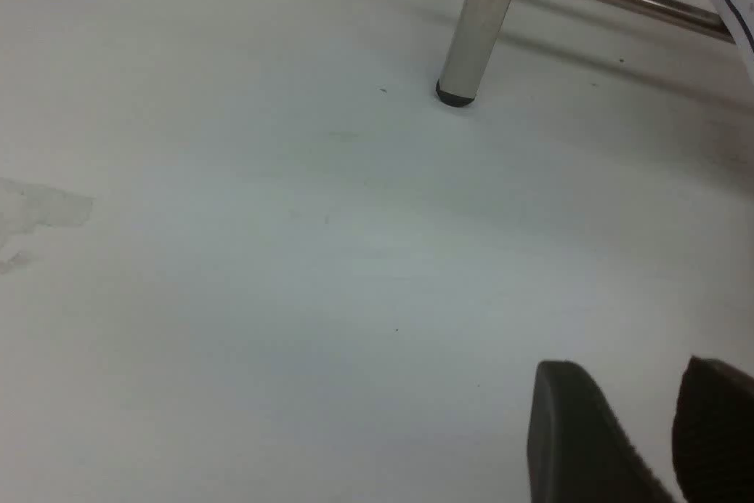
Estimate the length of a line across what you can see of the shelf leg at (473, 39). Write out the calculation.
Real span ≈ 2.1 cm
Edges: (453, 33), (493, 46)
Apparent span = √((493 − 453)² + (46 − 33)²) = 42 px
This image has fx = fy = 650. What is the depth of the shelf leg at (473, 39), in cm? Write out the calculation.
Distance = focal length × real span ÷ apparent span = 650 × 2.1 ÷ 42 = 32.5 cm
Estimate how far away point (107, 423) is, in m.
0.19
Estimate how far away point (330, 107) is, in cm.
31.9
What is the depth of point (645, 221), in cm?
31.9
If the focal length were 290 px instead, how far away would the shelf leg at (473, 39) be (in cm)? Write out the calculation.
Distance = focal length × real span ÷ apparent span = 290 × 2.1 ÷ 42 = 14.5 cm
